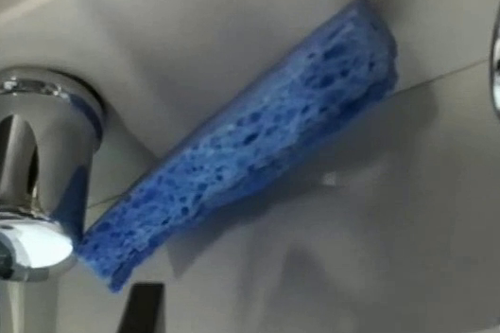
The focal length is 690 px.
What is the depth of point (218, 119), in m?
0.206
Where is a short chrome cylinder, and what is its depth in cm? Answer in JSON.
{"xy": [33, 166], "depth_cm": 22.2}
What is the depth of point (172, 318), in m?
0.258
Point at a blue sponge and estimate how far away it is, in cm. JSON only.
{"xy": [251, 138], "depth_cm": 18.5}
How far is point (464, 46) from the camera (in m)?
0.246
